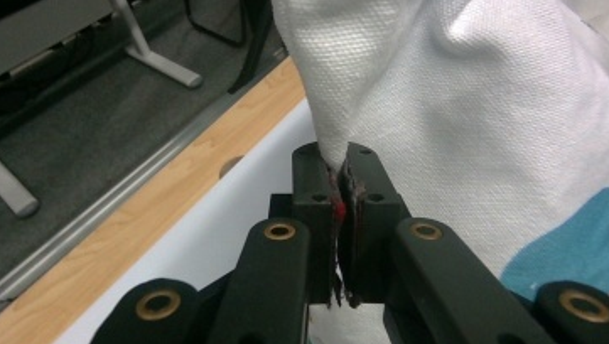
1. Using depth, how far is the point at [59, 186] from the point at [54, 37]? In meters, please.
0.60 meters
2. Which object has the greater depth, the point at [189, 189] or the point at [54, 37]?
The point at [54, 37]
3. Tell me the distance between the point at [189, 189] and the point at [285, 220]. In meters, please.
0.34 meters
4. Which has the larger distance to the camera, the point at [59, 186] or the point at [285, 220]?
The point at [59, 186]
